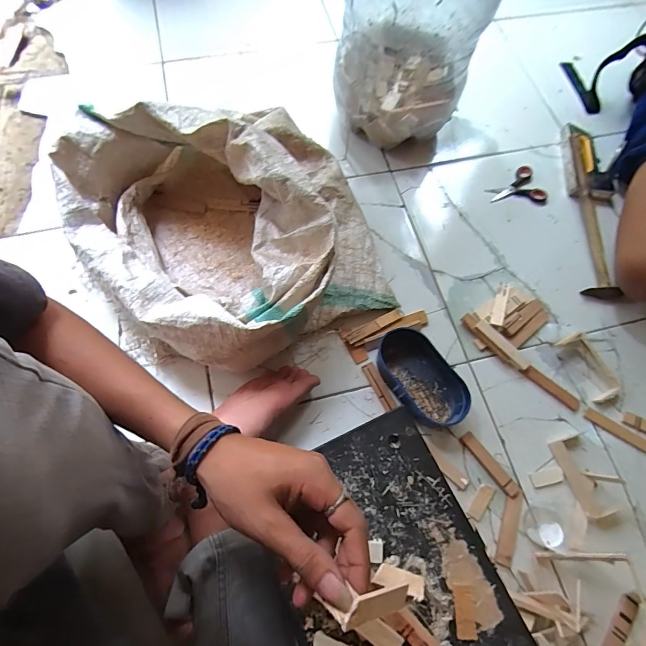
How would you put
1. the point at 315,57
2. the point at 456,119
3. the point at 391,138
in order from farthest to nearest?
the point at 315,57
the point at 456,119
the point at 391,138

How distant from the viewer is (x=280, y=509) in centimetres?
26.3

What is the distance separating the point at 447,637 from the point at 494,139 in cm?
83.5

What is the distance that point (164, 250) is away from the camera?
2.160 feet

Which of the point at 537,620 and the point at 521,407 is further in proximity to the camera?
the point at 521,407

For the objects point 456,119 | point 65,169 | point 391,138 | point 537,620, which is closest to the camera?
point 537,620

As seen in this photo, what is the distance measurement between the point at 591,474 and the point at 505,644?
28.4 cm

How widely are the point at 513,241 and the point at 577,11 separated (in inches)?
25.69

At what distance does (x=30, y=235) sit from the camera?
0.638 m

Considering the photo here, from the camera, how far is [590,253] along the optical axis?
0.685 metres

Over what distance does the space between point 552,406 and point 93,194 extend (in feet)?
2.510

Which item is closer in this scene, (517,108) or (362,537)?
(362,537)

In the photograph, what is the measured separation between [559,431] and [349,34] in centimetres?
72.1

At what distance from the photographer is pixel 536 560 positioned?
50.2 centimetres

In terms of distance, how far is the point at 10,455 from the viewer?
0.139 meters

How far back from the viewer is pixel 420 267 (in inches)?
26.42

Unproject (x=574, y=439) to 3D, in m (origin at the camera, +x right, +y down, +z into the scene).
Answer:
(0.370, 0.171, 0.567)

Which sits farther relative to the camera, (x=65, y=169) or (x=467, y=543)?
(x=65, y=169)

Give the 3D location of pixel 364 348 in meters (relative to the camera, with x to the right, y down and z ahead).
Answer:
(0.065, 0.041, 0.606)

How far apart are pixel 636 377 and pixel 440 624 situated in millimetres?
497

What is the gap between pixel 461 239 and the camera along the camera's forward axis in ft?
2.298

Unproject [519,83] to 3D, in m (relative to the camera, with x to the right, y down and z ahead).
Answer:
(0.424, -0.519, 0.834)

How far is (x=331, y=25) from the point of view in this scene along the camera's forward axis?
1048mm
